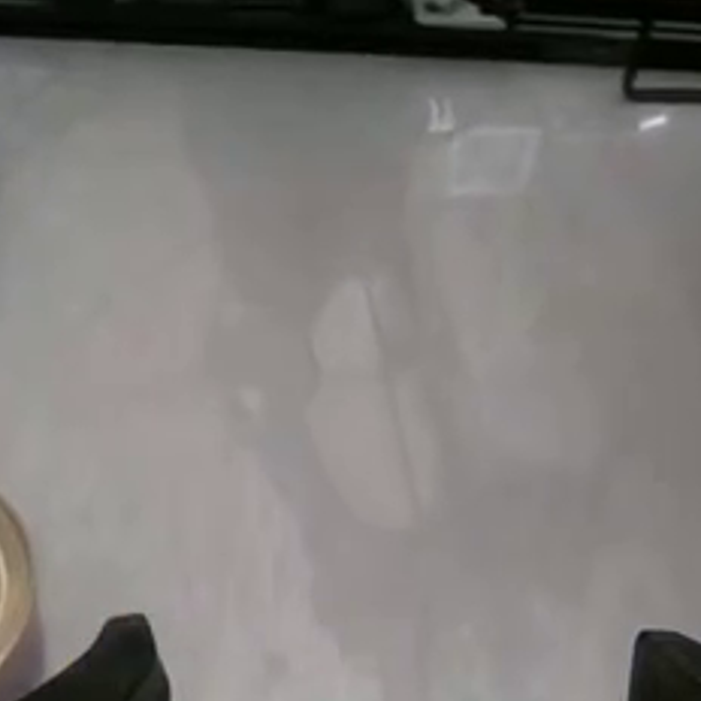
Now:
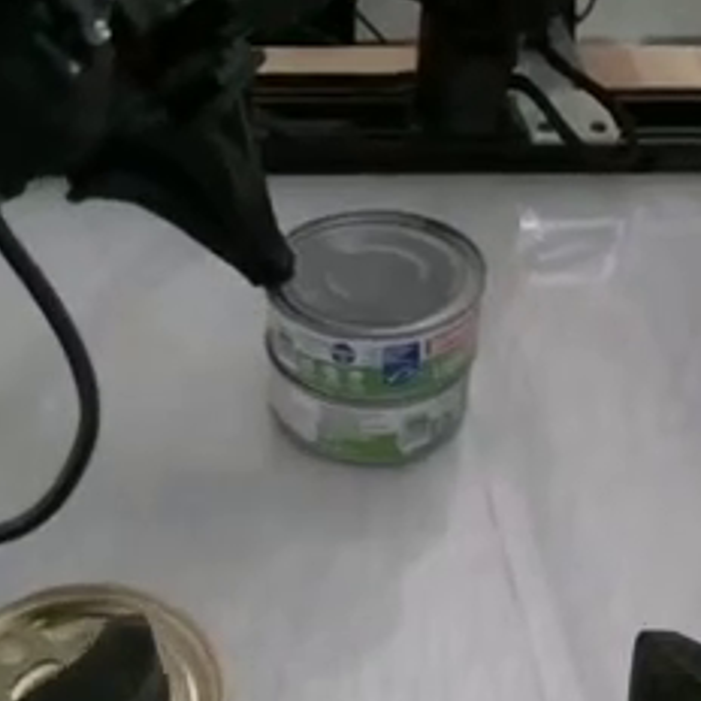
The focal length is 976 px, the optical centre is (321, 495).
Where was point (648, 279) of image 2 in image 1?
[524, 172]
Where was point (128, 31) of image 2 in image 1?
out of view
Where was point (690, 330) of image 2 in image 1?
[561, 226]
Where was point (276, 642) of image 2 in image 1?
[110, 528]
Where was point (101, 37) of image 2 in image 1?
moved
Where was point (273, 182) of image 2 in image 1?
[143, 50]
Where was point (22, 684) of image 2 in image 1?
out of view
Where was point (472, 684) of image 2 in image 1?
[308, 574]
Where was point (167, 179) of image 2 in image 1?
moved
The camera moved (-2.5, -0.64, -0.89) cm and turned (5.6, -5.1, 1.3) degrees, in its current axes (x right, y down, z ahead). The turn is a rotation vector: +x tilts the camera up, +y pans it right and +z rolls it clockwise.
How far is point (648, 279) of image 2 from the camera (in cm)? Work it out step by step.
In image 1: (524, 172)
Lens distortion: small
With the camera's turn undone = (524, 172) rotated by (-5.6, 5.1, -1.3) degrees = (603, 264)
Disparity in x = 603 - 648 = -45 px
Pixels from centre = 603 - 321 = 282 px
Depth = (focal length * move right - pixels from centre * move ahead) / disparity = (976 * (-2.5) - 282 * (-0.89)) / (-45) = (-2440 - (-250.98)) / (-45) = -2189.02 / (-45) = 48.6 cm
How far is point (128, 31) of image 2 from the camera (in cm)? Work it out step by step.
In image 1: out of view, so can't triangulate
Depth by eye ≈ 29.7 cm
